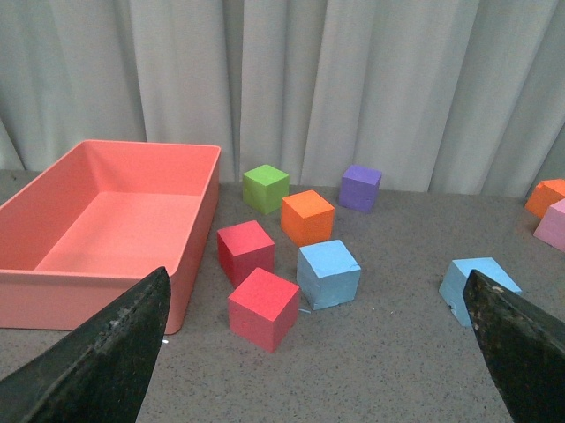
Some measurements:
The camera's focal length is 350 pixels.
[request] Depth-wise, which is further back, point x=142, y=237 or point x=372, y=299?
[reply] point x=142, y=237
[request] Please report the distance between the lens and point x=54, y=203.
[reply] 527 mm
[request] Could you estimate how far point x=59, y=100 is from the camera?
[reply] 655 mm
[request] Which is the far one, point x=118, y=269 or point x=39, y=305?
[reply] point x=118, y=269
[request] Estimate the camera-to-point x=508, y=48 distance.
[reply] 584 mm
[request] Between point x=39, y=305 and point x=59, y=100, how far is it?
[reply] 448 mm
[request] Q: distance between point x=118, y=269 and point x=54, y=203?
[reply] 149 mm
